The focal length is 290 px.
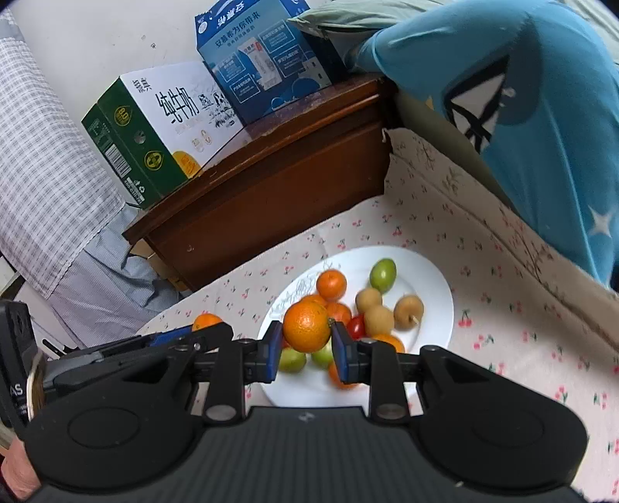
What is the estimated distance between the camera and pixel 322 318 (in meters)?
0.15

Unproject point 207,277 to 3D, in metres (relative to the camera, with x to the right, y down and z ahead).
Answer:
(-0.184, 0.031, 0.514)

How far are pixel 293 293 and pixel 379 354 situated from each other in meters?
0.26

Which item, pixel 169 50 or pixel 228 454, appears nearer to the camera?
pixel 228 454

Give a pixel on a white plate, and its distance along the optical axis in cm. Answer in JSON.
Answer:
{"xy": [430, 271], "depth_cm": 26.3}

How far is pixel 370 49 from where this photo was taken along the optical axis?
310mm

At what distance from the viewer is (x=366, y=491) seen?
35mm

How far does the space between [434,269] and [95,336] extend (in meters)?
0.80

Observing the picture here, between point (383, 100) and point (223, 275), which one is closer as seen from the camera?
point (383, 100)

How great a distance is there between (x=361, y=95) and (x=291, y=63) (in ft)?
0.80

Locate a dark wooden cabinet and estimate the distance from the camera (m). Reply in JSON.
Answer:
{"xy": [271, 186], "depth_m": 0.413}

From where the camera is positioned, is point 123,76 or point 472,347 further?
point 123,76

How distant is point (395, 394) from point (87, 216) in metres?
0.76

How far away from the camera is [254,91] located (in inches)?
21.20

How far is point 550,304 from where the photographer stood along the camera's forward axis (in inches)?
6.27

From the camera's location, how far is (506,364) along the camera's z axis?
16.9 cm

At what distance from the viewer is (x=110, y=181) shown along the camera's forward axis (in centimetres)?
67.4

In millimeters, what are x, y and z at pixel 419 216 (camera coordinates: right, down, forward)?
(143, -55, 341)

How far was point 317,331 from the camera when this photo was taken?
14.2 cm
